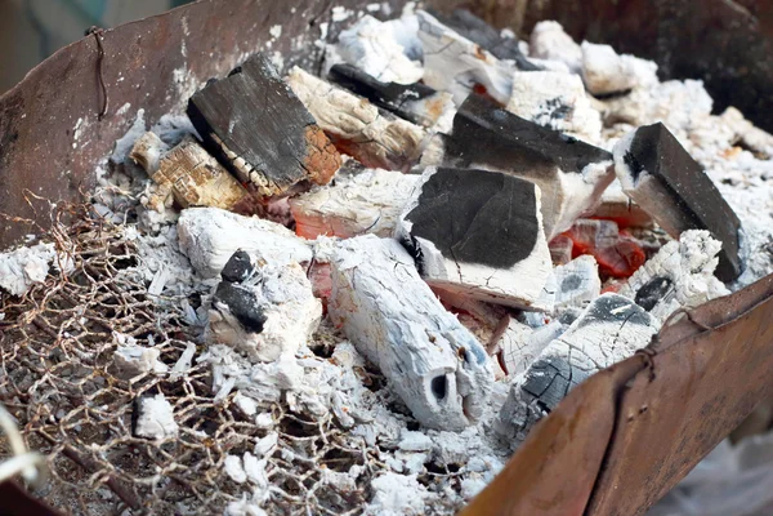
* **closest between the burning charcoal near (407, 333) and point (322, 16):** The burning charcoal near (407, 333).
* **the black charcoal chunk near (677, 191) vs point (594, 427) nearer:** Point (594, 427).
* **Distance (the burning charcoal near (407, 333), the black charcoal chunk near (677, 191)):** 0.179m.
* **range to point (171, 209):** 0.627m.
* **point (171, 209) to point (322, 16) dist:** 0.202m.
* **range to point (32, 5):** 0.802m.
